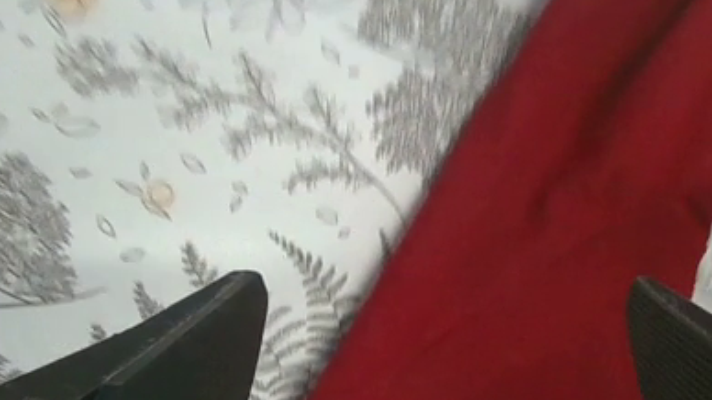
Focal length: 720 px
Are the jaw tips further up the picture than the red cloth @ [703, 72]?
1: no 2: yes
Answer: 1
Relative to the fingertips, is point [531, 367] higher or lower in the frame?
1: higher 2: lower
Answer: 2
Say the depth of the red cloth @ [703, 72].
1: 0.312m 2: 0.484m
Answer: 1
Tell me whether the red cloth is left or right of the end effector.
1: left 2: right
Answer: 2
